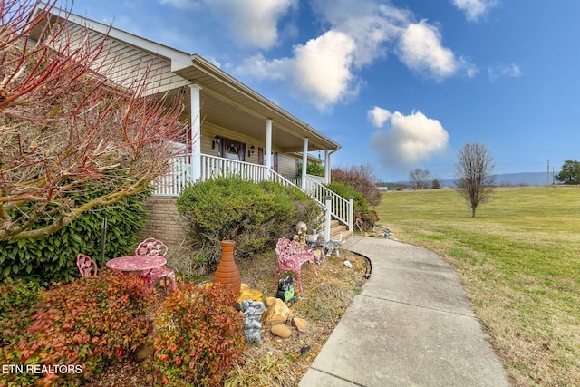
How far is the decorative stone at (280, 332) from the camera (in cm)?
286.5
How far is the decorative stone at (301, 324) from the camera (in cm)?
305.1
